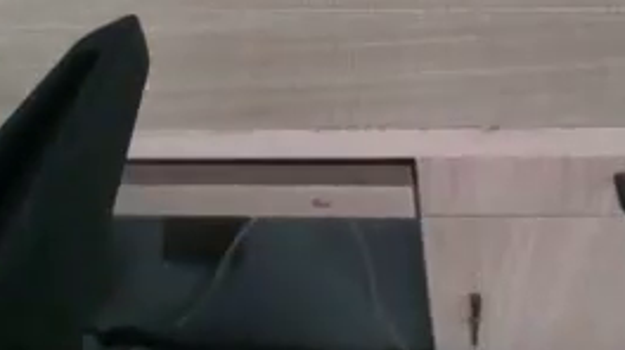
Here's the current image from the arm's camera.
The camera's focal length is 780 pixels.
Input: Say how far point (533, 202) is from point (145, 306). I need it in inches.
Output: Close to 32.4 inches.
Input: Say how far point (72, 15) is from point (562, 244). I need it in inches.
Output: Close to 13.0 inches.
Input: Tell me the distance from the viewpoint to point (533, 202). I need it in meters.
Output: Looks like 0.432 meters.
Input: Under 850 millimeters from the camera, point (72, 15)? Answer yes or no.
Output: yes
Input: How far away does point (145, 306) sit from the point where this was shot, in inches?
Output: Maybe 45.4 inches.
